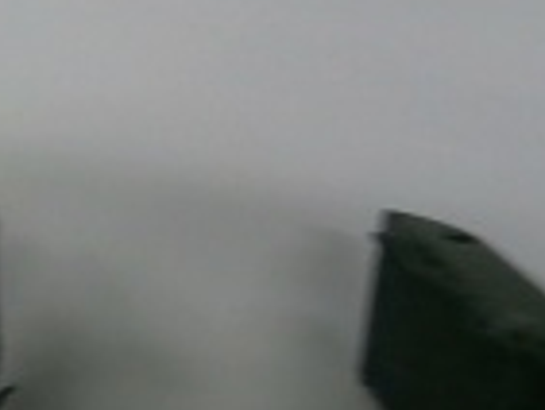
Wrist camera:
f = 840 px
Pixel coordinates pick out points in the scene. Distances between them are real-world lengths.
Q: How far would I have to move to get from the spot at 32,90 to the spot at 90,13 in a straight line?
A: 0.019 m
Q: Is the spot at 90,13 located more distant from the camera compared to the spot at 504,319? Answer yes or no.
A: Yes
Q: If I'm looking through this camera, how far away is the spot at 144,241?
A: 0.129 m
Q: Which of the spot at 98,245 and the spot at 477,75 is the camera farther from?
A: The spot at 477,75
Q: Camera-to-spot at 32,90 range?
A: 0.139 m
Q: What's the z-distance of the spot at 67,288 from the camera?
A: 0.124 m
